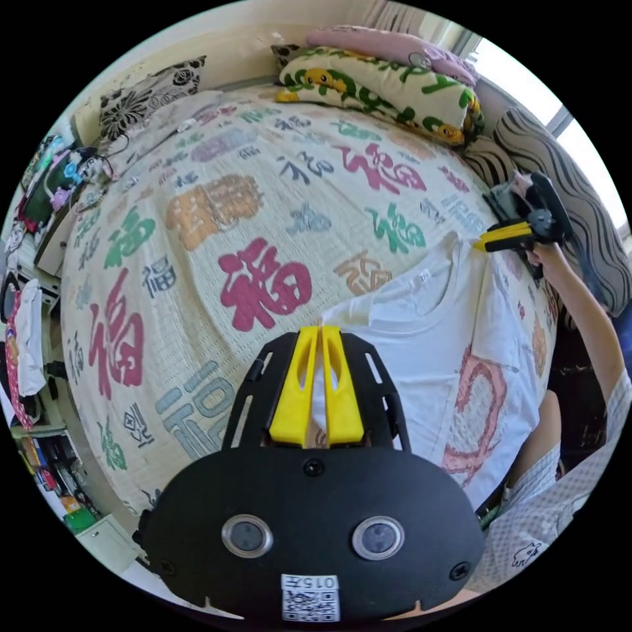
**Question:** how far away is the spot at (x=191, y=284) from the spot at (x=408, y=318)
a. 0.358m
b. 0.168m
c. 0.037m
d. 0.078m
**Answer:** a

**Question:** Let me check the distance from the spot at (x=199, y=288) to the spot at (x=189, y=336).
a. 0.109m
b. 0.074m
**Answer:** b

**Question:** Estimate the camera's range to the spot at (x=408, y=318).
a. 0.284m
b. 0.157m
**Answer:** a

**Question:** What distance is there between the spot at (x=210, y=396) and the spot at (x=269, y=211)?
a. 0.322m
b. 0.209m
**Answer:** a

